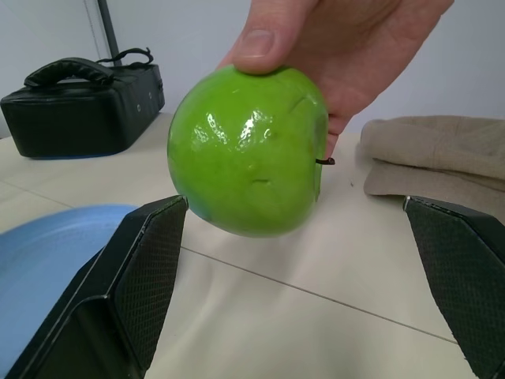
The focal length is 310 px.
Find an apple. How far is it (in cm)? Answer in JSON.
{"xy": [246, 146], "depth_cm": 10.3}
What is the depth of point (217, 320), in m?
0.233
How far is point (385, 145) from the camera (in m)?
0.364
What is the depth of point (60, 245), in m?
0.311
